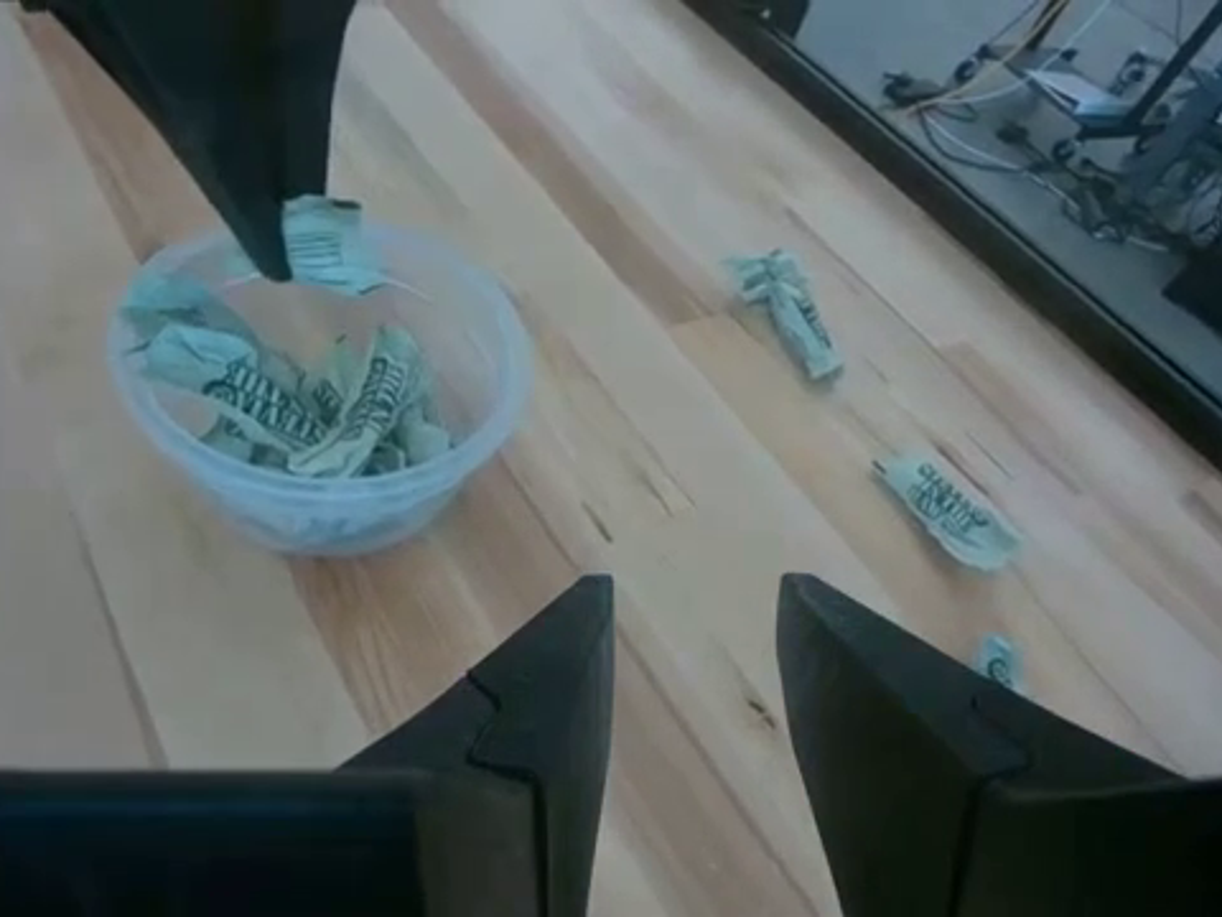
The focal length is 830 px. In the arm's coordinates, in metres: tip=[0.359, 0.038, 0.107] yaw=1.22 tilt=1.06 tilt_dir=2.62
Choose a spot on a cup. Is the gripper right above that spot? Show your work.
Cup: at (324, 383)
Spot straight below the gripper: (517, 849)
Offset right in the picture ~ -0.070 m
Offset up in the picture ~ 0.114 m
Picture right, in the arm's axes = (cos(yaw), sin(yaw)) = (cos(1.22), sin(1.22)) = (0.344, 0.939)
Picture up, in the arm's axes = (-sin(yaw), cos(yaw)) = (-0.939, 0.344)
Move = offset right * picture right + offset up * picture up = -0.070 * (0.344, 0.939) + 0.114 * (-0.939, 0.344) = (-0.131, -0.027) m
New position = tip + move = (0.359, 0.038) + (-0.131, -0.027) = (0.228, 0.011) m
Length of the move = sqrt((-0.131)**2 + (-0.027)**2) = 0.134 m
Lined up (within 0.02 m)? 0.134 >= 0.02, so no
